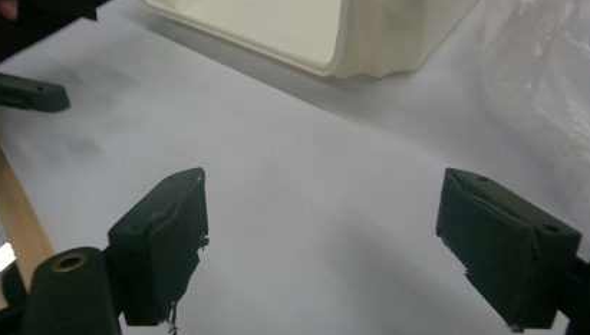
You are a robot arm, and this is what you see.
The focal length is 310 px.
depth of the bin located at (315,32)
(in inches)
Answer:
9.6 inches
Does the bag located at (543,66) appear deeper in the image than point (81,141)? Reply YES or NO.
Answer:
NO
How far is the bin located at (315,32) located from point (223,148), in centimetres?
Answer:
12.1 centimetres
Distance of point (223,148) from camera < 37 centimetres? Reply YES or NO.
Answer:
YES
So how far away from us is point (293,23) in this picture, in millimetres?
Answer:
257 millimetres
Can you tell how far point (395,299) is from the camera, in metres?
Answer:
0.132 metres
